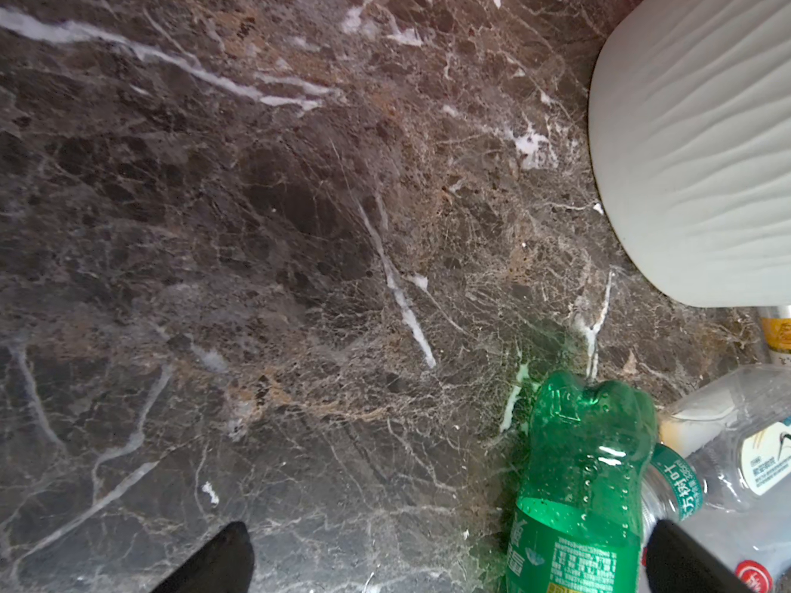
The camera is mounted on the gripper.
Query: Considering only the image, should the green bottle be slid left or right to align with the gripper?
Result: Left
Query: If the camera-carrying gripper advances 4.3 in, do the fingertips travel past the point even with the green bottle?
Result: Yes
